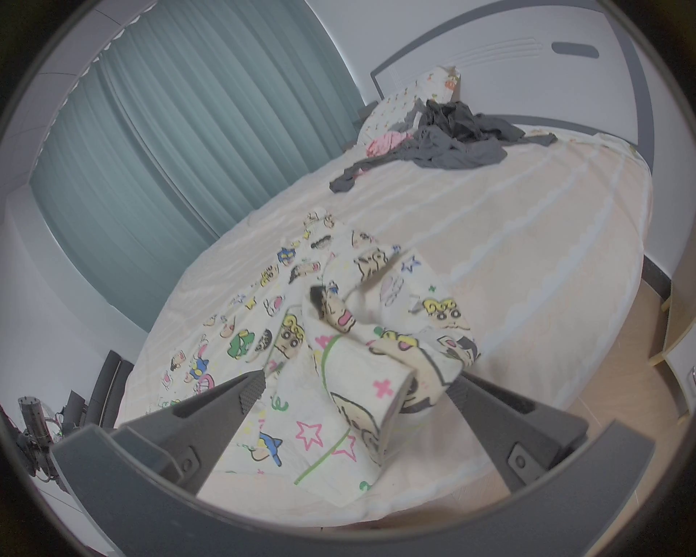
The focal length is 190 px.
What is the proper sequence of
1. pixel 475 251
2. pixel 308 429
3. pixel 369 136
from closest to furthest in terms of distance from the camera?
pixel 308 429, pixel 475 251, pixel 369 136

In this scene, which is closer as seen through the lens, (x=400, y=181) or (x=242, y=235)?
(x=400, y=181)

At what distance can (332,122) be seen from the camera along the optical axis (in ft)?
4.294

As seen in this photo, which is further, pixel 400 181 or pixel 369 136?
pixel 369 136

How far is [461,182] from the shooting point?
285 mm

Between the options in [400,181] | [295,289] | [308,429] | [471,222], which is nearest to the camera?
[308,429]

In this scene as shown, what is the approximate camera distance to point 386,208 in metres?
0.331

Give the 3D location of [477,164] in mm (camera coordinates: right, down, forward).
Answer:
(255, -227, 288)

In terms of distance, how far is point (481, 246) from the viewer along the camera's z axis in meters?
0.182

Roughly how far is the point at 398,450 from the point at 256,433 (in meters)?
0.130

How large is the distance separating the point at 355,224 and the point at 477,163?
0.277 meters

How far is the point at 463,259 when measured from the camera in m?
0.184

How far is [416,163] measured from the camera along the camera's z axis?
429 mm

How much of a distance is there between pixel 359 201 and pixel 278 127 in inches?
53.84

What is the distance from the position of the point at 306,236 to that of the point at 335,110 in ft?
5.265

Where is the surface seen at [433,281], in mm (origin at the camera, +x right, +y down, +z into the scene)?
(86, 2, 178)

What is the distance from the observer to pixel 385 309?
18.2 cm

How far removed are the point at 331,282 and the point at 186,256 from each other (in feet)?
6.099

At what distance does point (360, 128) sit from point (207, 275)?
1.585m

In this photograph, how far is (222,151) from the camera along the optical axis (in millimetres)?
1093

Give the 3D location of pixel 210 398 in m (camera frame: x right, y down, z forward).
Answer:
(-0.050, 0.043, 0.051)

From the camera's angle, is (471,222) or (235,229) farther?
(235,229)

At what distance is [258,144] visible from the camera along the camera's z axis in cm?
117.5
